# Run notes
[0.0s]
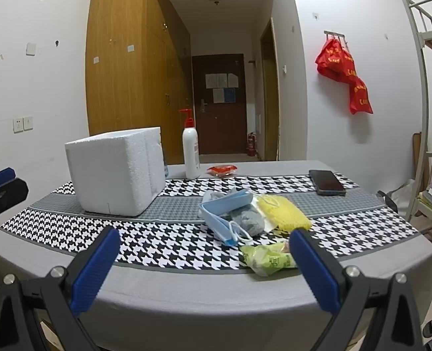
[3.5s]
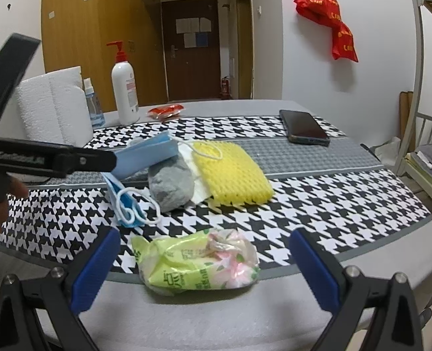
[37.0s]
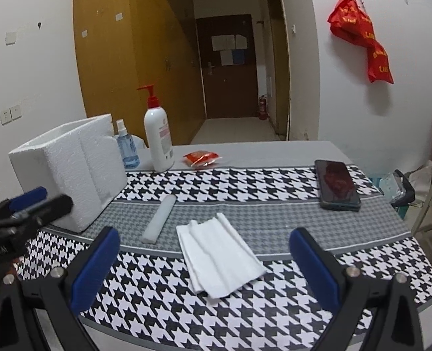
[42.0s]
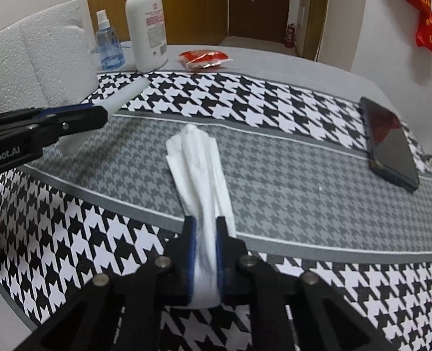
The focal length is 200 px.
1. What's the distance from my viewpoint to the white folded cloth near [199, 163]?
0.141 metres.
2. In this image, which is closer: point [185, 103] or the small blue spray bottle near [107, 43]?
Point [185, 103].
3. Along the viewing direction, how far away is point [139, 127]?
0.201 metres.
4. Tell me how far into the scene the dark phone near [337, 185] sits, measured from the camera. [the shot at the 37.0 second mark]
0.332 metres.
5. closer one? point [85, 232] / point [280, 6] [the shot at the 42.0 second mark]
Point [85, 232].
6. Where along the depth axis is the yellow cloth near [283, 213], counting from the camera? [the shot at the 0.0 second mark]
0.335 metres.
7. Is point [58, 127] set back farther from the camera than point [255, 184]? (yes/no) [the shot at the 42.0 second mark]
No.
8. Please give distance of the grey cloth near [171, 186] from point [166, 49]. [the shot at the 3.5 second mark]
3.918 metres.
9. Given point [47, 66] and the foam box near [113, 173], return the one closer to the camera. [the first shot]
The foam box near [113, 173].
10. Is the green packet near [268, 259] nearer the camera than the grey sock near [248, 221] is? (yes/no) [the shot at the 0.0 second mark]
Yes.
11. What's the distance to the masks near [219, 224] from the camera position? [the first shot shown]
0.297 metres.
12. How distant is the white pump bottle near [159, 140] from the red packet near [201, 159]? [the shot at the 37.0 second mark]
0.103 metres.
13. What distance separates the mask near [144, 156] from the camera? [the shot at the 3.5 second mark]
0.220 metres.
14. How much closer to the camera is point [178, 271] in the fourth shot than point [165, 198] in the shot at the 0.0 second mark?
0.395 metres.
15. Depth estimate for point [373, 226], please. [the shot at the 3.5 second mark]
0.162 metres.
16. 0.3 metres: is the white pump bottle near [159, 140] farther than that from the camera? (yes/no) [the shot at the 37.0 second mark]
Yes.
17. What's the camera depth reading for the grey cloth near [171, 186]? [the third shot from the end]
0.190 metres.
